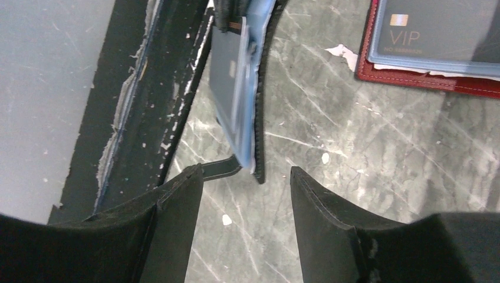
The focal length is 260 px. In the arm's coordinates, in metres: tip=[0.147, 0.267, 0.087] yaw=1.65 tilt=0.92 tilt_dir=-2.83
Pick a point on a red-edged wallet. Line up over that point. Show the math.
Red-edged wallet: at (424, 79)
Going straight down, the gripper lands at: (274, 163)
Gap right in the picture ~ 0.113 m
Gap up in the picture ~ 0.063 m
Picture right, in the arm's axes = (cos(yaw), sin(yaw)) = (cos(1.65), sin(1.65)) = (-0.079, 0.997)
Picture up, in the arm's axes = (-sin(yaw), cos(yaw)) = (-0.997, -0.079)
Move = gap right * picture right + gap up * picture up = 0.113 * (-0.079, 0.997) + 0.063 * (-0.997, -0.079) = (-0.072, 0.108) m
Goal = tip + move = (0.147, 0.267) + (-0.072, 0.108) = (0.075, 0.375) m
Distance to move = sqrt((-0.072)**2 + 0.108**2) = 0.130 m
Lined up before the move (within 0.02 m)? 0.130 >= 0.02, so no
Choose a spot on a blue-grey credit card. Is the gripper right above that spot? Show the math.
Blue-grey credit card: at (226, 82)
Going straight down, the gripper lands at: (274, 163)
Gap right in the picture ~ -0.010 m
Gap up in the picture ~ 0.053 m
Picture right, in the arm's axes = (cos(yaw), sin(yaw)) = (cos(1.65), sin(1.65)) = (-0.079, 0.997)
Picture up, in the arm's axes = (-sin(yaw), cos(yaw)) = (-0.997, -0.079)
Move = gap right * picture right + gap up * picture up = -0.010 * (-0.079, 0.997) + 0.053 * (-0.997, -0.079) = (-0.052, -0.014) m
Goal = tip + move = (0.147, 0.267) + (-0.052, -0.014) = (0.095, 0.253) m
Distance to move = sqrt((-0.052)**2 + (-0.014)**2) = 0.054 m
Lined up (within 0.02 m)? 0.054 >= 0.02, so no
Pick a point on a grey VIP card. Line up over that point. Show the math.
Grey VIP card: at (436, 29)
Going straight down, the gripper lands at: (274, 163)
Gap right in the picture ~ 0.120 m
Gap up in the picture ~ 0.097 m
Picture right, in the arm's axes = (cos(yaw), sin(yaw)) = (cos(1.65), sin(1.65)) = (-0.079, 0.997)
Picture up, in the arm's axes = (-sin(yaw), cos(yaw)) = (-0.997, -0.079)
Move = gap right * picture right + gap up * picture up = 0.120 * (-0.079, 0.997) + 0.097 * (-0.997, -0.079) = (-0.106, 0.112) m
Goal = tip + move = (0.147, 0.267) + (-0.106, 0.112) = (0.041, 0.379) m
Distance to move = sqrt((-0.106)**2 + 0.112**2) = 0.154 m
Lined up before the move (within 0.02 m)? 0.154 >= 0.02, so no
